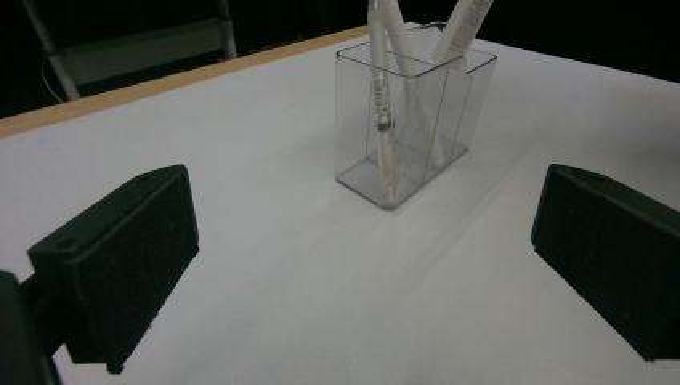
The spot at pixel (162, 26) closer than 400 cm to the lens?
Yep
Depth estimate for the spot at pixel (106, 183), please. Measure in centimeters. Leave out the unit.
28.0
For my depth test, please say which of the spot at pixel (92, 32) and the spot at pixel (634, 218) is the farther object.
spot at pixel (92, 32)
